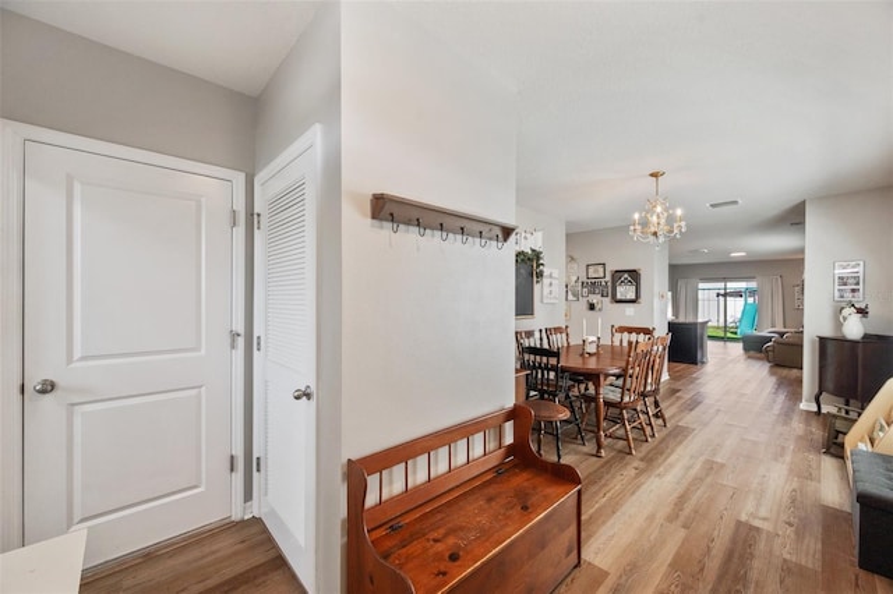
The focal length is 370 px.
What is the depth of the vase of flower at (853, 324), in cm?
383.8
